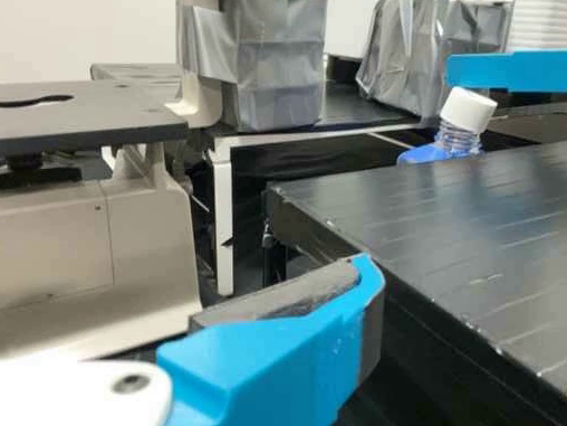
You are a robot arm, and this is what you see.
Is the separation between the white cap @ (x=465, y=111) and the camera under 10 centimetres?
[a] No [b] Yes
[a]
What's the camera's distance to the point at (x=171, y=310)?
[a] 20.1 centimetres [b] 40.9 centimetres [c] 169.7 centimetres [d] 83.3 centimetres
[b]
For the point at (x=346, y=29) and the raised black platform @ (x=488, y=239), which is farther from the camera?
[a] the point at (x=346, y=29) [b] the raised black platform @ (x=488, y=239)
[a]
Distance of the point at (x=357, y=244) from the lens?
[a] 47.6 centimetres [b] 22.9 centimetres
[b]
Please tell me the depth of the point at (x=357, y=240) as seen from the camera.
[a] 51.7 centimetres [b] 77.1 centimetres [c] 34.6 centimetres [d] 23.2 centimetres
[d]
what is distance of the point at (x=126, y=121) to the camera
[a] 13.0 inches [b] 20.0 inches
[a]
